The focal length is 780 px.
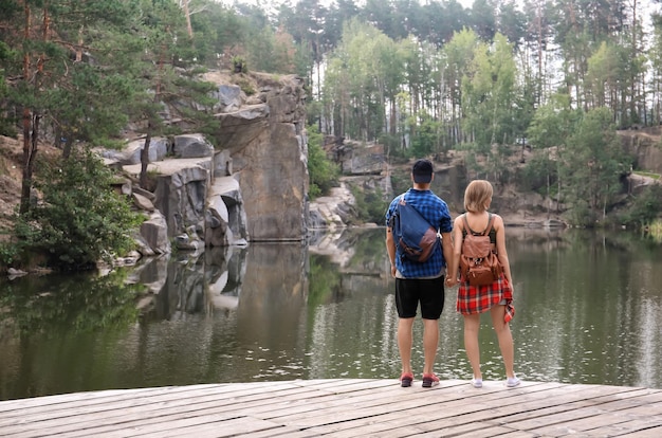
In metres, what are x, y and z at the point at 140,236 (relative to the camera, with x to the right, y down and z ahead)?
(-7.24, 0.66, 29.45)

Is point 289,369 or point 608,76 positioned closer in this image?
point 289,369

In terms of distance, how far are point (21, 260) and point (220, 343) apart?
11570mm

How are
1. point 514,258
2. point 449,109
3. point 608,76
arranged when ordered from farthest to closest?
point 449,109 → point 608,76 → point 514,258

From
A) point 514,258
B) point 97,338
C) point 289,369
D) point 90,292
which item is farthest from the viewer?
point 514,258

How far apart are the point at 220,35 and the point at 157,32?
29.2 meters

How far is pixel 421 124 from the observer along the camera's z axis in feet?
247

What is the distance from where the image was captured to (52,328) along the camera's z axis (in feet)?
46.0

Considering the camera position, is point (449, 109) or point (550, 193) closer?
point (550, 193)

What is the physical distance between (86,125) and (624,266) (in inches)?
732

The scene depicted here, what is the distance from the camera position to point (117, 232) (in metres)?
23.5

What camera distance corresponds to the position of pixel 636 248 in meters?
37.0

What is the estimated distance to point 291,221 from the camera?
144ft

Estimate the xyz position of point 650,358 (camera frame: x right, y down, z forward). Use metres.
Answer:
(5.03, 2.19, 12.23)

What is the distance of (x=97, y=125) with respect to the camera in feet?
74.2

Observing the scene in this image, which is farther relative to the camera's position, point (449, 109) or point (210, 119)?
point (449, 109)

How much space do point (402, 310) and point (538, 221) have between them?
204ft

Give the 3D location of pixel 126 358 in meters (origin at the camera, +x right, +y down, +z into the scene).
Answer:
(-3.06, 2.08, 11.62)

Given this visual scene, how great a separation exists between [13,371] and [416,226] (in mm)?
7159

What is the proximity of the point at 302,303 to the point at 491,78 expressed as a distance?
2202 inches

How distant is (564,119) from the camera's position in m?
64.4

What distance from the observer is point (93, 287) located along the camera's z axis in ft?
64.7

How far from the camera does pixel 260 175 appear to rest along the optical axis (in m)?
43.8
